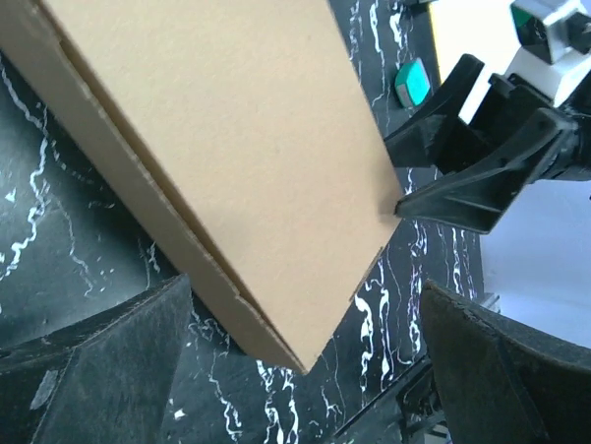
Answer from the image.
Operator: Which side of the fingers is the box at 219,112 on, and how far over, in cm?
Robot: From here, 4.3 cm to the left.
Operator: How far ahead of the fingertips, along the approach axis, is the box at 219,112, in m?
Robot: That'd be 0.093 m.
